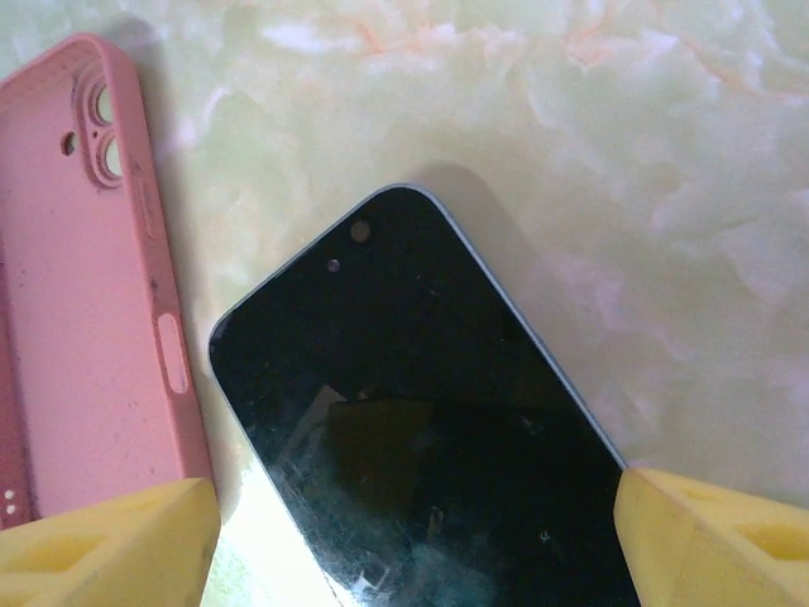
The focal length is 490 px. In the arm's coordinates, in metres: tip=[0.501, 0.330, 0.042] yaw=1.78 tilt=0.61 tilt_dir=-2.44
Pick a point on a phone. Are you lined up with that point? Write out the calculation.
Phone: pixel (445, 473)
Where the gripper would land if it went straight down: (439, 477)
Error right in the image ≈ 0.001 m
Error up in the image ≈ 0.001 m
Image right, in the arm's axes = (cos(yaw), sin(yaw)) = (cos(1.78), sin(1.78)) = (-0.208, 0.978)
Image up, in the arm's axes = (-sin(yaw), cos(yaw)) = (-0.978, -0.208)
Move = error right · image right + error up · image up = 0.001 · (-0.208, 0.978) + 0.001 · (-0.978, -0.208) = (-0.001, 0.001) m
Target = tip + move = (0.501, 0.330) + (-0.001, 0.001) = (0.500, 0.331) m
Length of the move = √((-0.001)² + 0.001²) = 0.001 m
Lined up (within 0.02 m)? 0.001 < 0.02, so yes
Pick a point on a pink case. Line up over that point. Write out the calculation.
Pink case: pixel (99, 410)
Where the gripper would land if it went straight down: (439, 477)
Error right in the image ≈ -0.108 m
Error up in the image ≈ 0.012 m
Image right, in the arm's axes = (cos(yaw), sin(yaw)) = (cos(1.78), sin(1.78)) = (-0.208, 0.978)
Image up, in the arm's axes = (-sin(yaw), cos(yaw)) = (-0.978, -0.208)
Move = error right · image right + error up · image up = -0.108 · (-0.208, 0.978) + 0.012 · (-0.978, -0.208) = (0.011, -0.108) m
Target = tip + move = (0.501, 0.330) + (0.011, -0.108) = (0.512, 0.222) m
Length of the move = √(0.011² + (-0.108)²) = 0.109 m
Lined up to begin with (within 0.02 m)? 0.109 ≥ 0.02, so no
